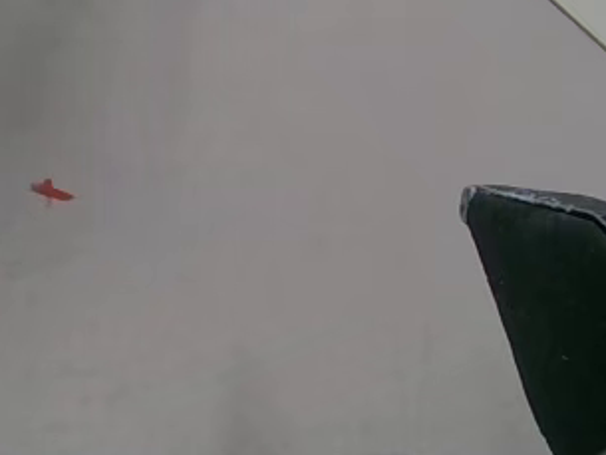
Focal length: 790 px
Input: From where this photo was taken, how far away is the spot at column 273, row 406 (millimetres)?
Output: 208 millimeters
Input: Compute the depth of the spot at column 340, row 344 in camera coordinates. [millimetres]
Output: 219 millimeters
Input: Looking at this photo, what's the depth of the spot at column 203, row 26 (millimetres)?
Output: 288 millimeters
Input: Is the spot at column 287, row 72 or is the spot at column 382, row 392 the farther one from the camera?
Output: the spot at column 287, row 72
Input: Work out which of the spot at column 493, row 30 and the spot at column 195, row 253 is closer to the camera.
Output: the spot at column 195, row 253
